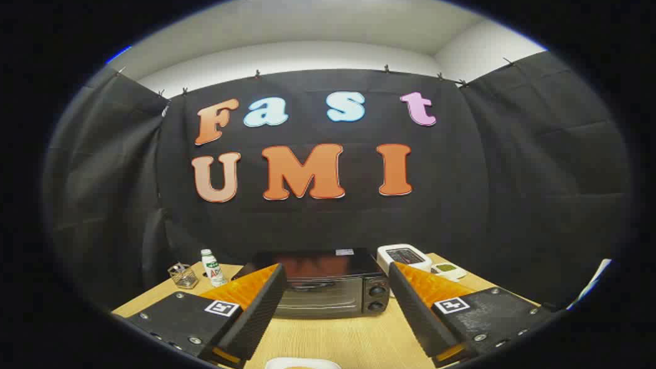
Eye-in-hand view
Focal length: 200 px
Query: Could you check which is nearer to the camera, the toaster oven seen at (324, 282) or the small bottle seen at (213, 267)? Return JSON.
Result: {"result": "toaster oven"}
Query: For this photo, is the spot at (363, 172) or the spot at (323, 315) closer to the camera? Return JSON.
Result: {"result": "spot at (323, 315)"}
Query: The spot at (424, 228) — depth, in millimetres? A rough figure will do. Return JSON.
Result: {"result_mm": 878}
Query: How far into the scene is the spot at (348, 241), counting from the camera, in millimetres? A rough figure will do. Return JSON.
Result: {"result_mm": 893}
Query: Can you see whether the spot at (290, 256) or the spot at (282, 87) is farther from the camera? Return JSON.
Result: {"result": "spot at (282, 87)"}
Query: If I drew a straight line from the spot at (348, 241) to the spot at (424, 228), how long would it be, in millimetres? A rough figure will do. Return JSON.
Result: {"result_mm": 375}
